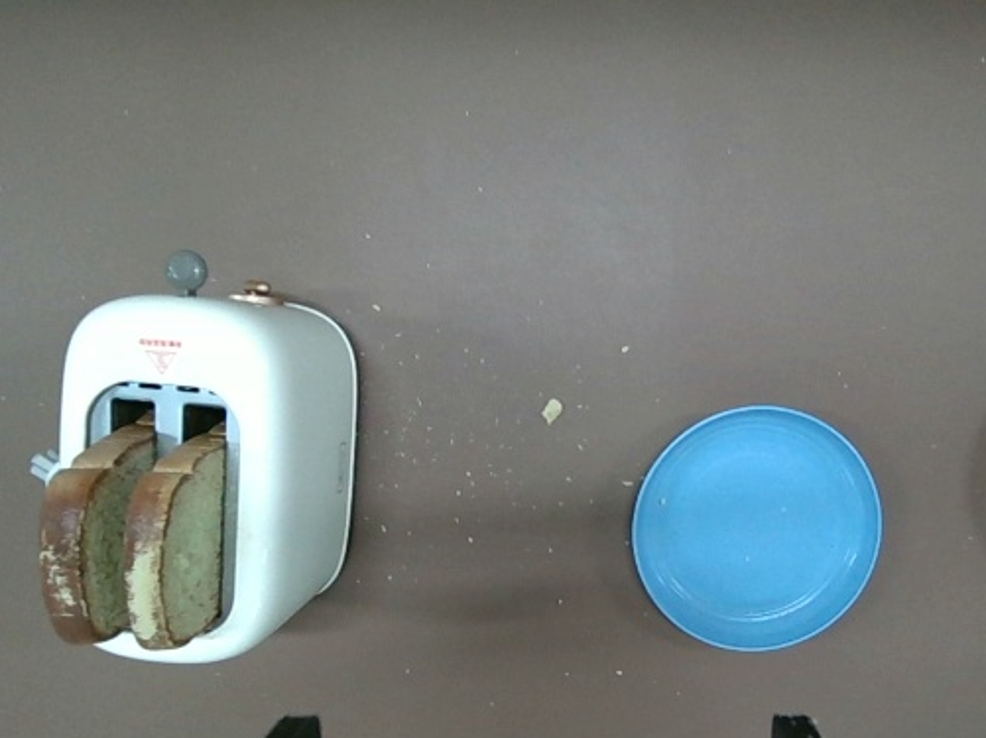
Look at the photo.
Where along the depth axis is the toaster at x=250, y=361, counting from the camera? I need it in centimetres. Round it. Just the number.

44

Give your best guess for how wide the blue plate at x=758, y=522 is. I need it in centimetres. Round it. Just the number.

20

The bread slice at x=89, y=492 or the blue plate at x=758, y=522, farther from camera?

blue plate

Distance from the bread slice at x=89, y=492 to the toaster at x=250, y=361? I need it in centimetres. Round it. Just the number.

11

